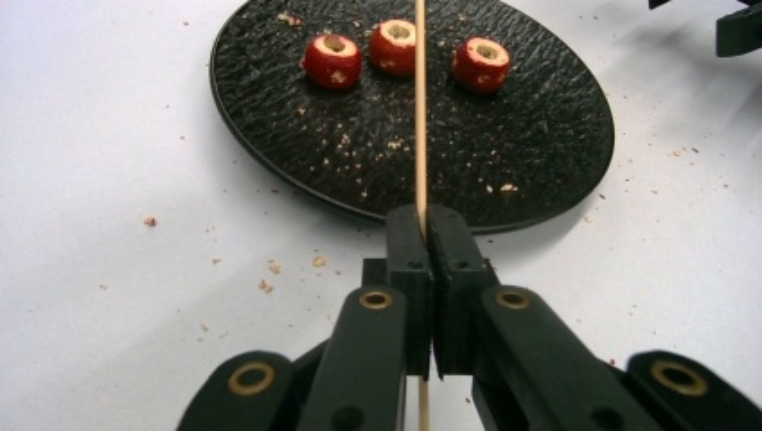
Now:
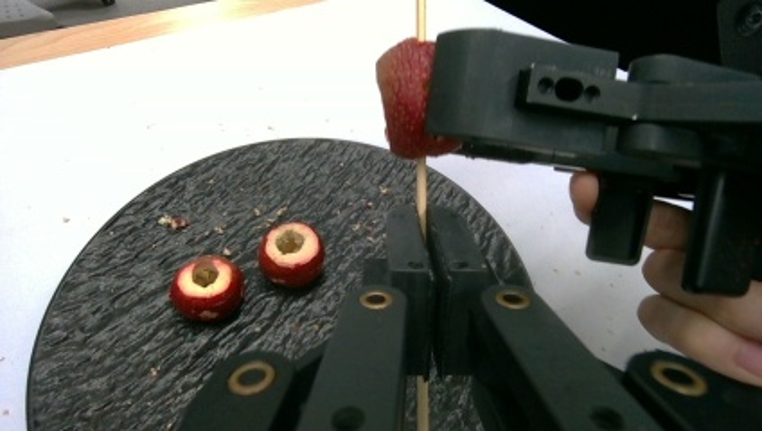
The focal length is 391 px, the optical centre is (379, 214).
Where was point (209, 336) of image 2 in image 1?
[337, 99]
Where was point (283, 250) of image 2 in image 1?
[394, 36]
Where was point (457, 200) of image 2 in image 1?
[528, 26]
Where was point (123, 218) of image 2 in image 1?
[249, 8]
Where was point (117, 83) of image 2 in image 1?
out of view
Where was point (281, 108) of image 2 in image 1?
out of view
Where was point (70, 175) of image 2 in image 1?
out of view
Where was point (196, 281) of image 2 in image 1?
[329, 47]
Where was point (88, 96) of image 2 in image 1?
out of view
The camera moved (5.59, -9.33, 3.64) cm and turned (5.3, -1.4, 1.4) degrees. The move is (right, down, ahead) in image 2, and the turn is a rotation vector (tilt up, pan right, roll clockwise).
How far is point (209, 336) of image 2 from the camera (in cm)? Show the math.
Same point in image 1: (337, 99)
Lens distortion: small
With the camera's turn undone = (337, 99) rotated by (-5.3, 1.4, -1.4) degrees = (345, 138)
Parallax in y = 138 - 336 = -198 px
Pixels from centre = 138 - 214 = -76 px
Depth = (focal length × move down - pixels from centre × move ahead) / parallax = (391 × (-9.33) - (-76) × 3.64) / (-198) = (-3648.03 - (-276.64)) / (-198) = -3371.39 / (-198) = 17.0 cm
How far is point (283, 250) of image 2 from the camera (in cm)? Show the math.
Same point in image 1: (394, 36)
Lens distortion: small
With the camera's turn undone = (394, 36) rotated by (-5.3, 1.4, -1.4) degrees = (399, 77)
Parallax in y = 77 - 250 = -173 px
Pixels from centre = 77 - 214 = -137 px
Depth = (focal length × move down - pixels from centre × move ahead) / parallax = (391 × (-9.33) - (-137) × 3.64) / (-173) = (-3648.03 - (-498.68)) / (-173) = -3149.35 / (-173) = 18.2 cm
